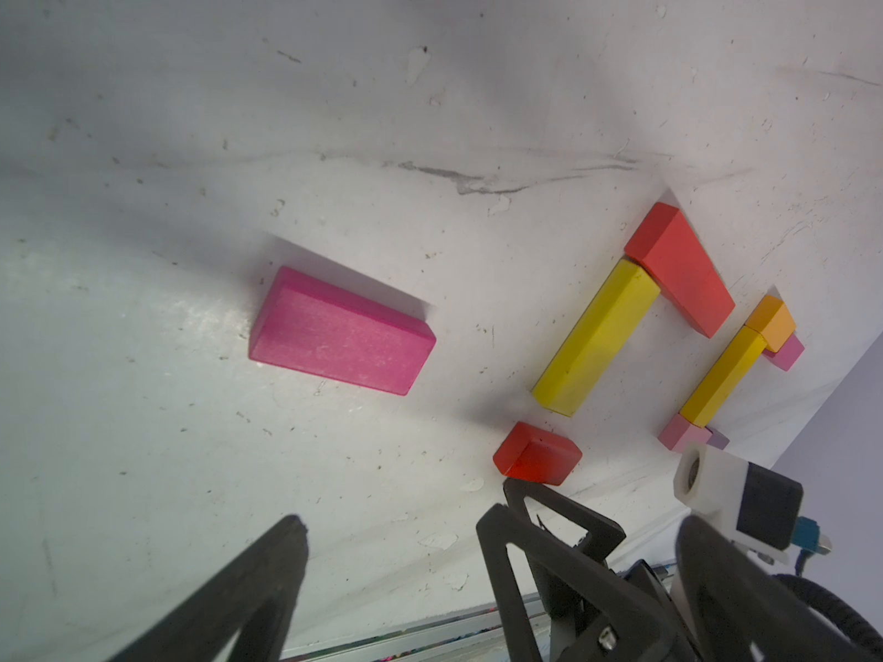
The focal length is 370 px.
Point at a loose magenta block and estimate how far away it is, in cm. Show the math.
Position in the image: (341, 332)
Endpoints: (261, 309), (419, 372)
Span in pixels = sqrt((419 - 261)^2 + (372 - 309)^2) = 170 px
Actual span: about 6.0 cm
Distance = focal length * actual span / span in pixels = 370 * 6.0 / 170 = 13.1 cm
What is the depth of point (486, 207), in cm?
15.3
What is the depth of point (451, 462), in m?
0.216
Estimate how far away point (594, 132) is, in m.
0.162
